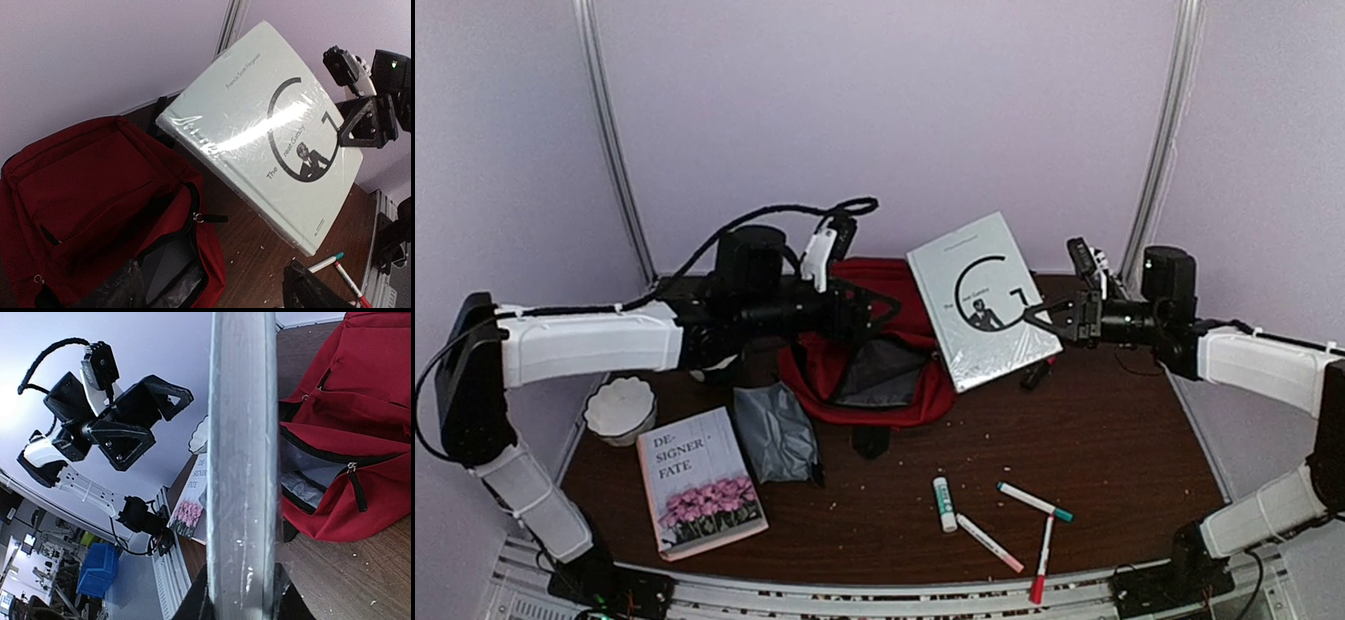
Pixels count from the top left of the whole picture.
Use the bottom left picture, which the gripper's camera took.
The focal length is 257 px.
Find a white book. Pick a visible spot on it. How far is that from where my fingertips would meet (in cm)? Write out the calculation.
Where the fingertips would meet: pixel (242, 574), depth ≈ 9.2 cm
White book: pixel (242, 447), depth ≈ 6.3 cm
Ahead = object depth - fingertip depth = 6.3 - 9.2 = -2.9 cm
Right of the fingertips ≈ -0.1 cm
Down from the fingertips ≈ -5.2 cm
Straight-line distance = sqrt(ahead^2 + right^2 + down^2) = sqrt((-2.9)^2 + (-0.1)^2 + (-5.2)^2) = 6.0 cm
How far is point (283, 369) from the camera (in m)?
0.68
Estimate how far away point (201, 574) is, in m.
0.08
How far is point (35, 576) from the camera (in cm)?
250.4
